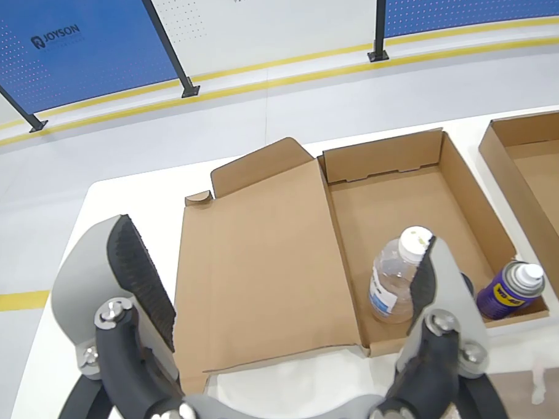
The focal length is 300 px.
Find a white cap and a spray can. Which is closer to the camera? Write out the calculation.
White cap: pixel (414, 242), depth: about 26.6 cm
Spray can: pixel (518, 285), depth: about 30.6 cm
Comparison: 26.6 < 30.6
Closer to the camera: white cap
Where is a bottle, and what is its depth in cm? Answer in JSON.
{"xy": [395, 266], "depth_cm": 29.4}
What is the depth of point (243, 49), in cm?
214.5
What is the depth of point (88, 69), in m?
2.173
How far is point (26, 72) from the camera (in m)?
2.133
